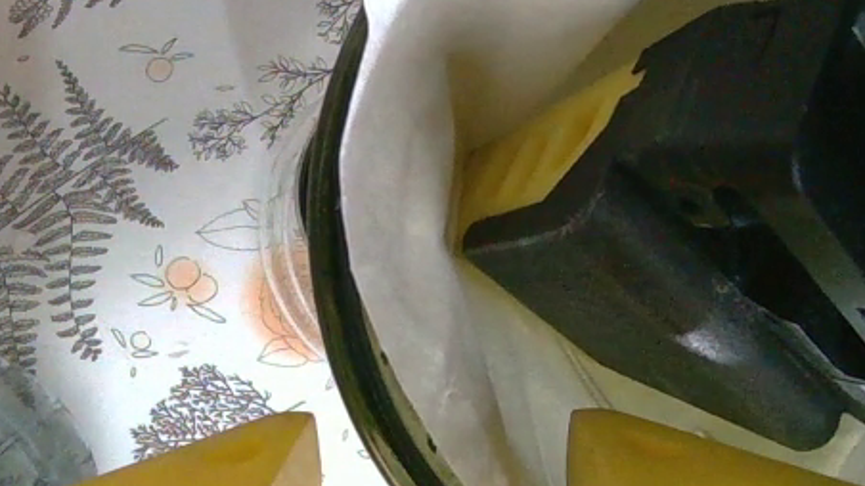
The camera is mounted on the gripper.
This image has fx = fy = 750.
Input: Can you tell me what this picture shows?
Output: A black plastic object with a ridged yellow piece beside it rests against a pale, paper-like lining inside a dark-rimmed round container, on a surface printed with ferns and fruit, with two yellow gripper fingertips at the bottom edge.
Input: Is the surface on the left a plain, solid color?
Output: No, it has a printed plant pattern.
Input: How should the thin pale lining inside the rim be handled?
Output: Gently, so it doesn't tear or crumple.
Input: distance gripper fingertips→the point at (425,94)? Round it.
Output: 2 inches
